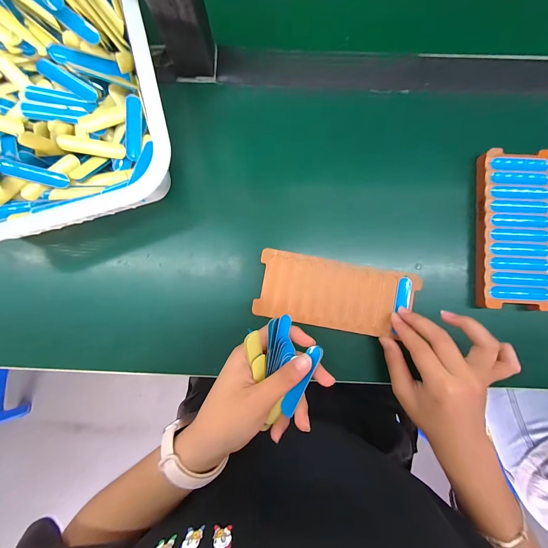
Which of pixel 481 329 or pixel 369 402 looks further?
pixel 369 402

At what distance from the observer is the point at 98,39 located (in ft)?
0.79

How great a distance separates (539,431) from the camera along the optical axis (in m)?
0.46

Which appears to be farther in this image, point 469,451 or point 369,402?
point 369,402

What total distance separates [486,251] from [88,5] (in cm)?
46.1

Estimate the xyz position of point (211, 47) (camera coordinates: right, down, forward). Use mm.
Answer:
(-71, -259, 293)

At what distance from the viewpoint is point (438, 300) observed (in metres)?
0.29

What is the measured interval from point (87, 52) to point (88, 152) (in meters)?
0.09

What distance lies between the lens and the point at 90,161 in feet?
0.88

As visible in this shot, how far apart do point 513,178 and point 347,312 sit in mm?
237

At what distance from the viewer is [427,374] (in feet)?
0.77

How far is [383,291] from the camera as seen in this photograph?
28.1 centimetres

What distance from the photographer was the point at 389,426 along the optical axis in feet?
1.16

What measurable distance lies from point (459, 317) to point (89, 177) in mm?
391

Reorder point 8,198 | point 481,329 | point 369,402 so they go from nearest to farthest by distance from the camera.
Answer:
point 481,329
point 8,198
point 369,402

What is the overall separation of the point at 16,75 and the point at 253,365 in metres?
0.36

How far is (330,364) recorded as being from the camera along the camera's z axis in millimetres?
333

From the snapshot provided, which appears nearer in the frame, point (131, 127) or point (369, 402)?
point (131, 127)

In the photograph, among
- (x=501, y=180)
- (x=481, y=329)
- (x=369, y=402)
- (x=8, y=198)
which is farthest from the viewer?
(x=369, y=402)

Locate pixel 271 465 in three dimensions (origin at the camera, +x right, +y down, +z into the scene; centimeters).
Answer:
(-0.4, 27.2, 36.4)

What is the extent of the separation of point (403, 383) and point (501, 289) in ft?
0.50

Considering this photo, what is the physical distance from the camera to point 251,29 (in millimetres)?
804

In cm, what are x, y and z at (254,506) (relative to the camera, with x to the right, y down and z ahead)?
(-2.6, 30.7, 34.0)
